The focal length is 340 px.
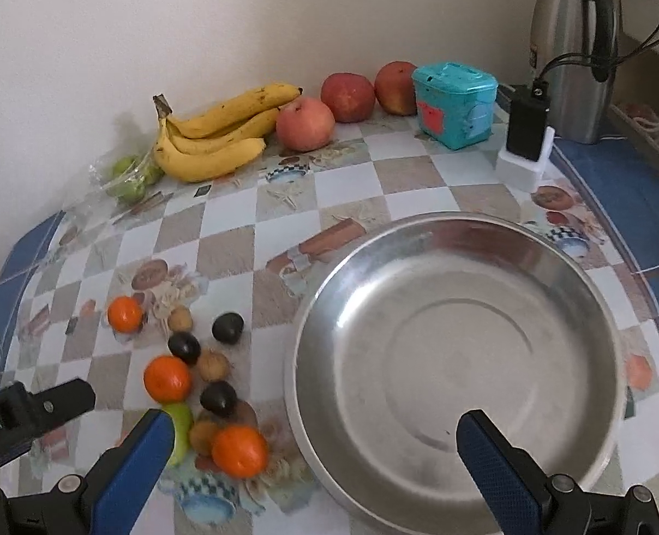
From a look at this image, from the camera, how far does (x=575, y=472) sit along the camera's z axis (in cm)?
13.1

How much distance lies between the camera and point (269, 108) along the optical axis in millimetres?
421

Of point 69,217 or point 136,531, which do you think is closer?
point 136,531

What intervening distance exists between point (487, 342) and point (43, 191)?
81.5 centimetres

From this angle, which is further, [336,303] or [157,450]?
[336,303]

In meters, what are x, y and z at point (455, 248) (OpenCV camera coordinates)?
(0.102, -0.018, 0.259)

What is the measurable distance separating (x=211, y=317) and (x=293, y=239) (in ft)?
0.34

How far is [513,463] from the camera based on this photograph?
2.64 inches

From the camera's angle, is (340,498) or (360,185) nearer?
(340,498)

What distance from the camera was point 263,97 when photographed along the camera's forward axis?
40.8 centimetres

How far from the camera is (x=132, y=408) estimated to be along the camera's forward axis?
0.792 feet

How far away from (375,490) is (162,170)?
50.5cm

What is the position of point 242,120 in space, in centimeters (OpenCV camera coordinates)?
(-11.8, -21.1, 42.9)

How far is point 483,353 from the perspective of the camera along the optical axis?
0.21 m

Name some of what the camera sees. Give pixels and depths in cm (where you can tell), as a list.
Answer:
- turquoise plastic box (454, 97): 30.4 cm
- steel kettle (574, 46)

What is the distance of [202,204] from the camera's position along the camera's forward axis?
15.09 inches

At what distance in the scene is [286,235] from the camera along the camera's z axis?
322 mm

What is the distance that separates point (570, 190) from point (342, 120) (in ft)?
0.98
